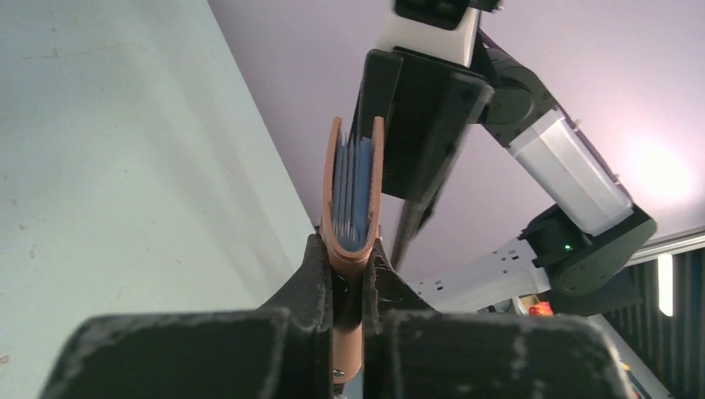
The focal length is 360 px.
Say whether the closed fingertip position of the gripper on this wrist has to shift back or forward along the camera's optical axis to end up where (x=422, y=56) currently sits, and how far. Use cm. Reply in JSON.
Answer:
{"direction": "forward", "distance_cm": 6.6}

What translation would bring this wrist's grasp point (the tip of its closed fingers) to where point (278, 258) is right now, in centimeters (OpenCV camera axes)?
(-11.2, 6.9, 38.2)

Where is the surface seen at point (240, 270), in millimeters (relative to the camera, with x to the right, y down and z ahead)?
(-133, 82, 418)

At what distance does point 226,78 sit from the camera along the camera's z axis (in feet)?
1.827

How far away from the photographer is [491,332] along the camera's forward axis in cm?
3.2

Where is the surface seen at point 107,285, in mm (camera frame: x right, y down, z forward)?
(-170, 58, 244)

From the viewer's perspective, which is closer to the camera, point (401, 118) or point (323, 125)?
point (401, 118)

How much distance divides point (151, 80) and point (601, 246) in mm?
514

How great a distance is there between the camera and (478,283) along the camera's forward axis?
46.2 centimetres

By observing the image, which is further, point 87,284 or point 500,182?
point 500,182

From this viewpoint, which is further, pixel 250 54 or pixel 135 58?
pixel 250 54

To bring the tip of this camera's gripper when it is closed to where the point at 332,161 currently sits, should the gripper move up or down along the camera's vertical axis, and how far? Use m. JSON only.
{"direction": "up", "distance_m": 0.032}

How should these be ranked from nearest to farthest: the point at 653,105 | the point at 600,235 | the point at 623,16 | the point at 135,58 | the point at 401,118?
the point at 401,118
the point at 135,58
the point at 600,235
the point at 623,16
the point at 653,105

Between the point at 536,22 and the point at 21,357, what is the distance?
737 mm

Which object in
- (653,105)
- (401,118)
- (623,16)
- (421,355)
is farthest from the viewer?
(653,105)

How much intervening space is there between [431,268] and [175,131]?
65.2 centimetres

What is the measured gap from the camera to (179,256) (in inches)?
12.80

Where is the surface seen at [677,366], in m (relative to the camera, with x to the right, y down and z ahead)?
(2.804, 1.443, 3.083)

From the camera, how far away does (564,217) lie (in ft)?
1.403

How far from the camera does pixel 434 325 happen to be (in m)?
0.032

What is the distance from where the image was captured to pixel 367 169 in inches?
5.05

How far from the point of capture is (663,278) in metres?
3.118

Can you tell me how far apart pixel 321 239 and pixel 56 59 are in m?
0.276

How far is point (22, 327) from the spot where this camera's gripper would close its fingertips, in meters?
0.187

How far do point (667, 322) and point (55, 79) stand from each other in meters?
4.282

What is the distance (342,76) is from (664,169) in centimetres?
64.7

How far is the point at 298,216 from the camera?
26.78 inches
